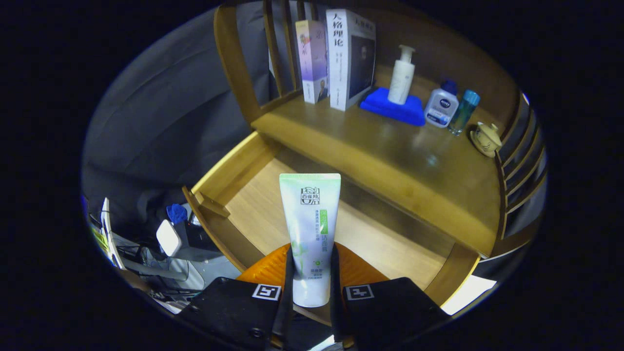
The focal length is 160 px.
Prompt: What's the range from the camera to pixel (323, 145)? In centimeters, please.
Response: 24.6 centimeters

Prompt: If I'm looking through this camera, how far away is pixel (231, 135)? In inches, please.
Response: 30.4 inches

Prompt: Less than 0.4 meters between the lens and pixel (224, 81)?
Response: no

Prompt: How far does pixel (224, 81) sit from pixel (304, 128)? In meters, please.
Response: 0.644 meters

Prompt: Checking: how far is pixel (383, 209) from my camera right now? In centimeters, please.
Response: 27.8 centimeters

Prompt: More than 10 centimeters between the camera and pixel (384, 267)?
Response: yes

